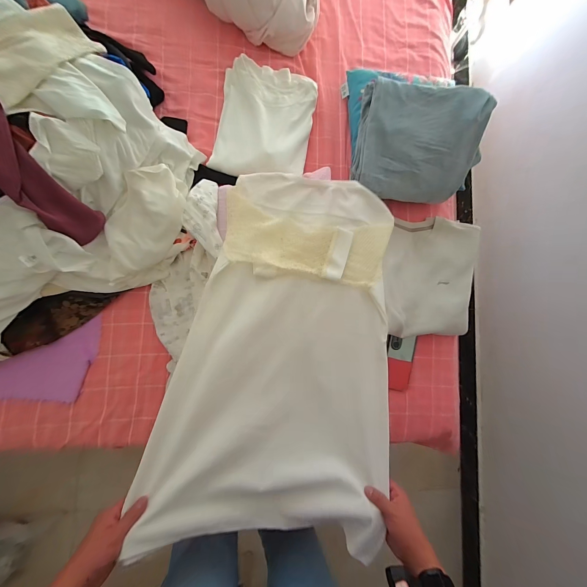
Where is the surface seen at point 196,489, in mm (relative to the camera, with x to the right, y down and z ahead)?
(-184, 370, 491)

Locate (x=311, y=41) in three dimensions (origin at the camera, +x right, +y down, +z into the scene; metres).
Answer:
(0.055, -0.770, 0.795)

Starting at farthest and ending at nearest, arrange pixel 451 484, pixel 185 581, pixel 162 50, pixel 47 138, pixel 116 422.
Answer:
pixel 451 484 → pixel 162 50 → pixel 116 422 → pixel 185 581 → pixel 47 138

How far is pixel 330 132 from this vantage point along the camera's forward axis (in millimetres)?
760

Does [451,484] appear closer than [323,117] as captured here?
No

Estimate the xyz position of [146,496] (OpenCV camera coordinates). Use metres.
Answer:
(-0.267, 0.370, 0.473)

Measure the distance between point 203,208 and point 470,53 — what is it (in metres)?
1.772

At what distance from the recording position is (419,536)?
46.6 centimetres

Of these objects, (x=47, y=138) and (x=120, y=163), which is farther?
(x=120, y=163)

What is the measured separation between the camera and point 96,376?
656 mm

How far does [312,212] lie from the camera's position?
616mm

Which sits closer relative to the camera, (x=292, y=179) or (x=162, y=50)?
(x=292, y=179)

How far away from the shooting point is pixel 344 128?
0.759m

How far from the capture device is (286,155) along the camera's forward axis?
0.682 metres

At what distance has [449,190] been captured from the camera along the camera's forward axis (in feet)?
2.259

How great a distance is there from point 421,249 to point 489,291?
65.9cm

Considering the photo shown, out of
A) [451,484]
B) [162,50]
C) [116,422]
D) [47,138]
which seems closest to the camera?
[47,138]

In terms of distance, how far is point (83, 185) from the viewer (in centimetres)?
54.3

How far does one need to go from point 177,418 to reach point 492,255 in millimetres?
1351

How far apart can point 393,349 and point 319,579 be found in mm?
579

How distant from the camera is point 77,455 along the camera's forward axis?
132.1 cm

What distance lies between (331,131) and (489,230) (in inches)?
36.20

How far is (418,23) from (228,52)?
2.107 feet
